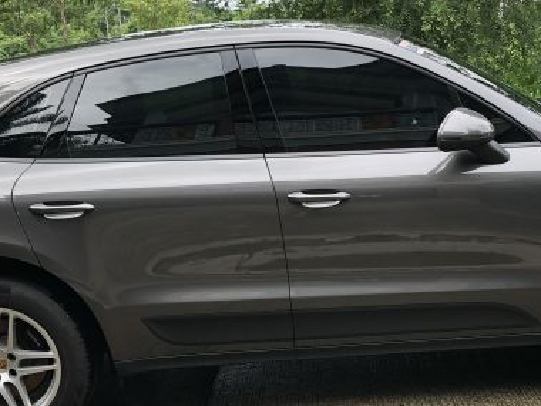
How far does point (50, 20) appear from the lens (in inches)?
1889

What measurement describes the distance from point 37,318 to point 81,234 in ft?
1.30

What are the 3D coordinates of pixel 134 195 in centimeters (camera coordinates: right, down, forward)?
(-54, -2, 375)

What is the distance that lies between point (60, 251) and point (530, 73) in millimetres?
8611

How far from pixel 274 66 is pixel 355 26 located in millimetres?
579

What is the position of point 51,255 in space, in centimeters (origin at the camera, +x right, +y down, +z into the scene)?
(-88, 22, 379)

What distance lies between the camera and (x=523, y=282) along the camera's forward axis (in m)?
3.74

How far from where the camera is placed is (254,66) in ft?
12.8

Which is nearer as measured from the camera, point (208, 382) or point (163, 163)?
point (163, 163)

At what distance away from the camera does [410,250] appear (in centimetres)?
373

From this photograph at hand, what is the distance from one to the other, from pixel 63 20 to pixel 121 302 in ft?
144

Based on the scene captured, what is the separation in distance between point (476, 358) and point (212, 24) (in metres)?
2.07

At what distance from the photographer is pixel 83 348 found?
3.86 metres

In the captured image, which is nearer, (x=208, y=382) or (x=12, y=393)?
(x=12, y=393)

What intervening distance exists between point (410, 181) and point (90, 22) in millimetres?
52525

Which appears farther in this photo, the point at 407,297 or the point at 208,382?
the point at 208,382

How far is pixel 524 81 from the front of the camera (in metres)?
11.3

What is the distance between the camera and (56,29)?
49450mm

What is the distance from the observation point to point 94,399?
4475 millimetres

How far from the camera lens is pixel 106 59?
157 inches

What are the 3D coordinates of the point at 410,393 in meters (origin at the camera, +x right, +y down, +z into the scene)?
(0.64, 0.87, 4.17)
